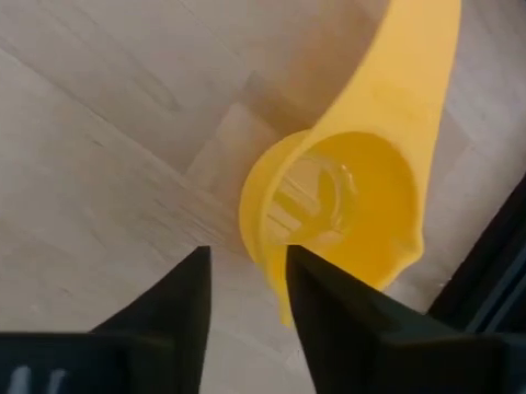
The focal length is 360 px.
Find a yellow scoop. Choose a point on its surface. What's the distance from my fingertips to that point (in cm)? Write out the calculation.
Where the fingertips would meet: at (247, 259), depth ≈ 10.9 cm
Yellow scoop: at (334, 196), depth ≈ 12.7 cm
Forward = object depth - fingertip depth = 12.7 - 10.9 = 1.8 cm
Right of the fingertips ≈ 3.3 cm
Down from the fingertips ≈ -1.9 cm
Distance = √(forward² + right² + down²) = √(1.8² + 3.3² + (-1.9)²) = 4.2 cm
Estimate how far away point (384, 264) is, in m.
0.115
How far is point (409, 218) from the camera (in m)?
0.111
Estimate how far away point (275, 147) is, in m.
0.126
